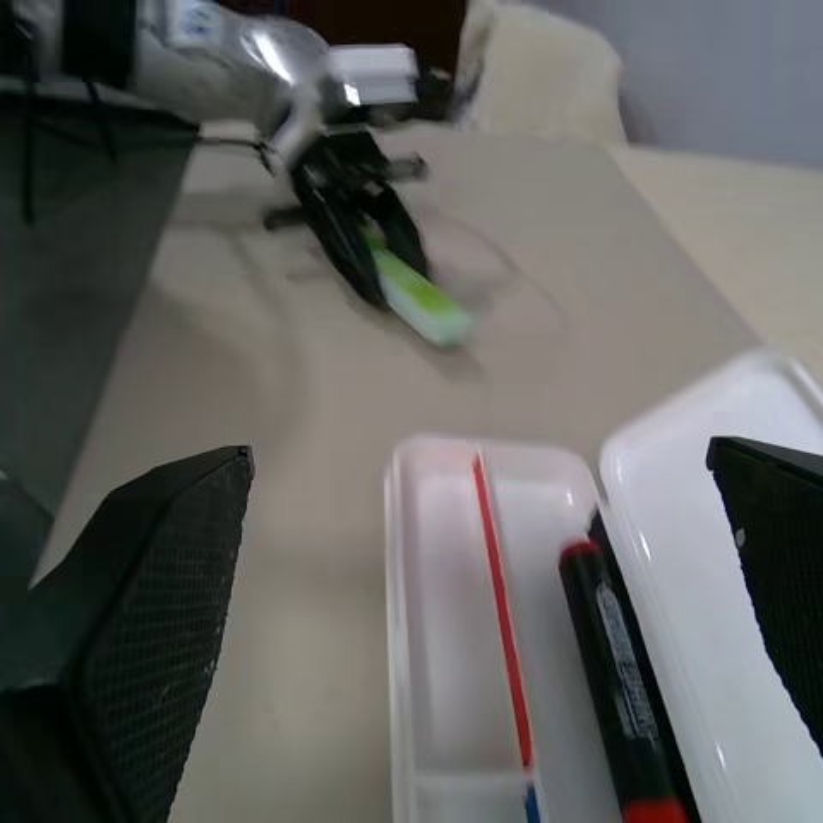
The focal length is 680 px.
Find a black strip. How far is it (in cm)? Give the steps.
Position in the image: (90, 50)
Edges: (62, 44), (132, 44)
Size in pixels = 132 - 62 = 70 px
Real size ≈ 3.2 cm
Distance = focal length * real size / size in pixels = 680 * 3.2 / 70 = 31.1 cm
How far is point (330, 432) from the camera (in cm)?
30.1
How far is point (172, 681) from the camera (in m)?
0.07
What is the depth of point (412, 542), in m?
0.27
